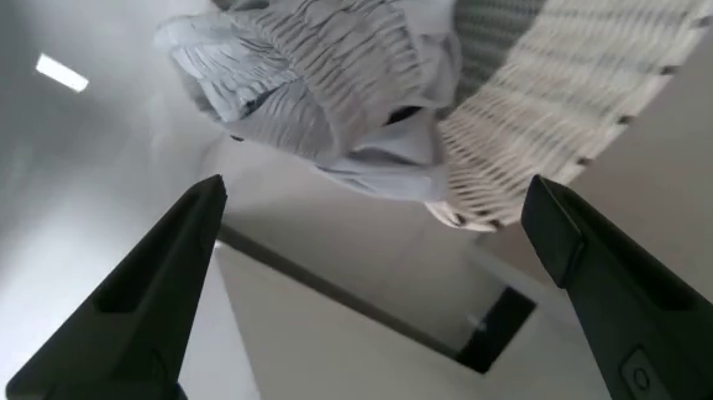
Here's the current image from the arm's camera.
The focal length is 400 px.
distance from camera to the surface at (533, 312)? The camera is 95.4 centimeters from the surface at (533, 312).
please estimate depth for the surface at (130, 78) Roughly 52.6 centimeters from the viewpoint.
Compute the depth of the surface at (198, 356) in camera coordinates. The depth is 39.6 centimeters.
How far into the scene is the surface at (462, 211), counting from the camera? Its depth is about 27.3 centimeters.
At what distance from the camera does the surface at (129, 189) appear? Close to 57.5 centimeters.
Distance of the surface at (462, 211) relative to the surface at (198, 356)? They're about 30.1 centimeters apart.
